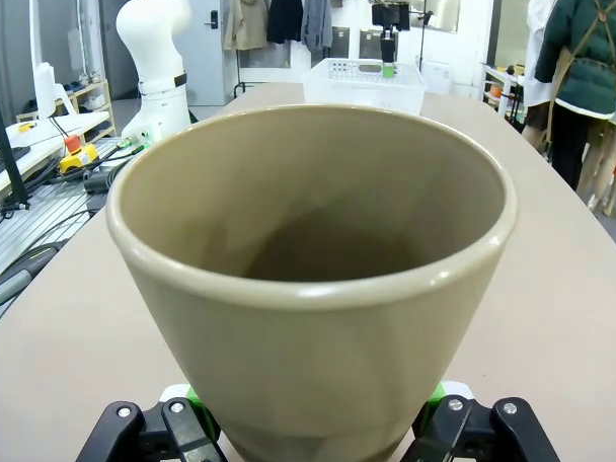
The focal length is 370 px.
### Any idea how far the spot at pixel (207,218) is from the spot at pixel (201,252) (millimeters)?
The distance is about 11 millimeters.

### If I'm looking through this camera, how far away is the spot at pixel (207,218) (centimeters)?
About 11 centimeters from the camera.

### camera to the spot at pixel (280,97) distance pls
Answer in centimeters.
Maybe 75 centimeters.

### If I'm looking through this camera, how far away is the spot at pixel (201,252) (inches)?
I'd estimate 4 inches.

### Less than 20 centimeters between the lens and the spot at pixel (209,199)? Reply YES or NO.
YES

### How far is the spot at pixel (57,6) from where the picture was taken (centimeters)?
Close to 225 centimeters.

